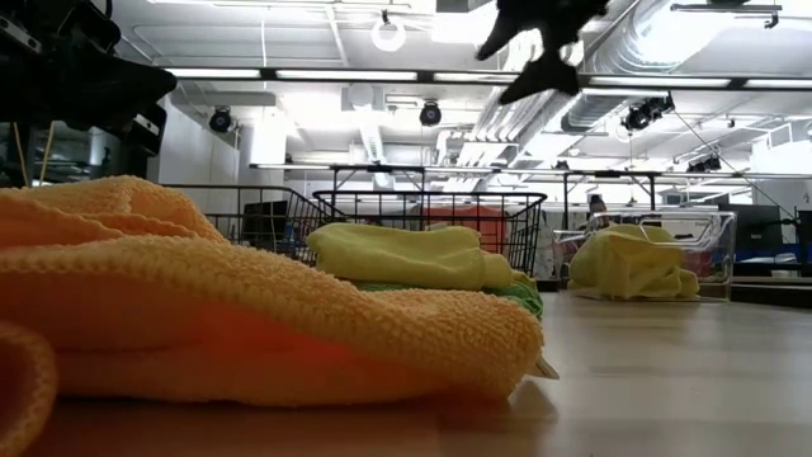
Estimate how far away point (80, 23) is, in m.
0.365
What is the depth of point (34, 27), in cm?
34.3
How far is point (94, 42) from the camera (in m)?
0.381
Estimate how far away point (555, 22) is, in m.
0.434
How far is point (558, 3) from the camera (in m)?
0.425
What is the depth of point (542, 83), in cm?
46.6
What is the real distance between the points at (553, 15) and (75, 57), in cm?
43.6
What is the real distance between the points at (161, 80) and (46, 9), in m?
0.122
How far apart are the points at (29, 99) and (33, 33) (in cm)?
5.9
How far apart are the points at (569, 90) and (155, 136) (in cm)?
47.5
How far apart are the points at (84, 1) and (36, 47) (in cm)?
7.8
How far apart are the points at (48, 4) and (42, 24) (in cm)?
2.2
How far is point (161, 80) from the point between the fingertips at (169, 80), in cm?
0.6
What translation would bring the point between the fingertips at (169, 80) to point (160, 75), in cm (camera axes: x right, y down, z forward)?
-0.5, -0.3, -0.4
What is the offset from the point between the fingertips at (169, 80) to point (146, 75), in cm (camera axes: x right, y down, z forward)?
-1.5, -0.2, -0.6
